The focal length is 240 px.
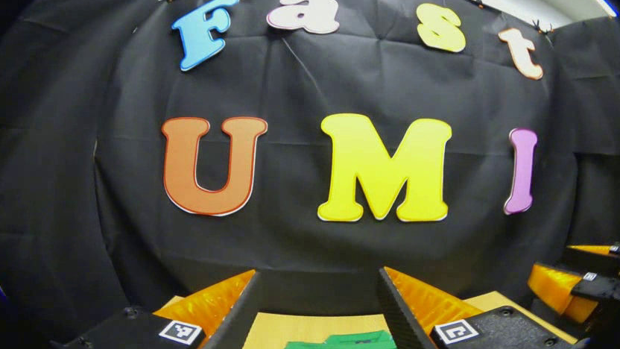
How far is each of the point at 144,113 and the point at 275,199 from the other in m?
0.47

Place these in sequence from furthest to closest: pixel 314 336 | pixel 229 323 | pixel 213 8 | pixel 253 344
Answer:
pixel 213 8
pixel 314 336
pixel 253 344
pixel 229 323

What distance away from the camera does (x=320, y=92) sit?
0.56 m

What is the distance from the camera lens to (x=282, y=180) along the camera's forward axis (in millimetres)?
557

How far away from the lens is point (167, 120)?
22.44 inches

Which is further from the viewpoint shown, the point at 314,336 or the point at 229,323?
the point at 314,336

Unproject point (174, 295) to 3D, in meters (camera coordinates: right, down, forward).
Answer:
(-0.438, 0.432, 0.573)

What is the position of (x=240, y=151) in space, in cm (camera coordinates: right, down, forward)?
(-17.0, -6.5, 56.1)

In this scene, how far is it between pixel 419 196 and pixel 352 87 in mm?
356

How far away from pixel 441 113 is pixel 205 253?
0.76 m

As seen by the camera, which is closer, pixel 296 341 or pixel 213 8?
pixel 296 341

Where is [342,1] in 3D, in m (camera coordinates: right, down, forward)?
(0.095, -0.660, 0.589)

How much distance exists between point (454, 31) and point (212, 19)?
2.769 feet

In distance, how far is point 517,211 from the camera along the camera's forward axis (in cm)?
53.3

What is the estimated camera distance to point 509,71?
1.745 feet

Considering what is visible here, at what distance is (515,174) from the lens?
1.711ft

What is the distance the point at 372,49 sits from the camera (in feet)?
1.88

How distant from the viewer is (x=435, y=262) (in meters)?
0.55

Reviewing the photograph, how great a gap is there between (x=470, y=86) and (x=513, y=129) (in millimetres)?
209

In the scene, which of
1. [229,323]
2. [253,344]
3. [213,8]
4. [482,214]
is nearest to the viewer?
[229,323]

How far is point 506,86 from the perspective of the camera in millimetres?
537

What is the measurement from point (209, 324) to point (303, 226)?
488 millimetres

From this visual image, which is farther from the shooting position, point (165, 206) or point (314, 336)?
point (165, 206)
